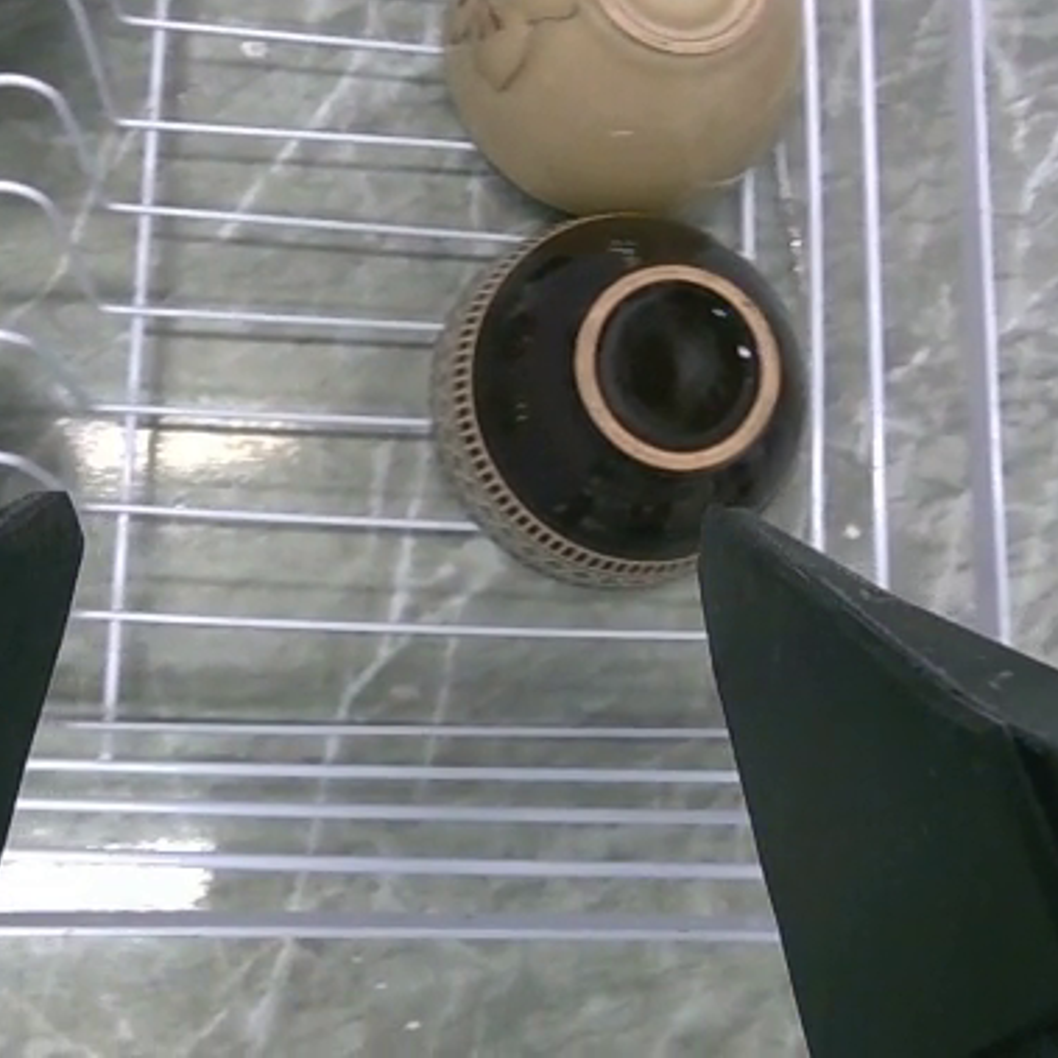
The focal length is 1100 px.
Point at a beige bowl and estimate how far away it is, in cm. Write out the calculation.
Location: (621, 32)
Opposite edges: (448, 37), (799, 37)
Apparent span = 799 - 448 = 351 px
Real span ≈ 10.2 cm
Depth = focal length * real span / apparent span = 1100 * 10.2 / 351 = 32.0 cm
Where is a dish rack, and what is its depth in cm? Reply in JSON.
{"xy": [174, 219], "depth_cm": 35.4}
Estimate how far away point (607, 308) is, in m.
0.278
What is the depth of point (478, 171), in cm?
36.7
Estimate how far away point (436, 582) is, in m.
0.347
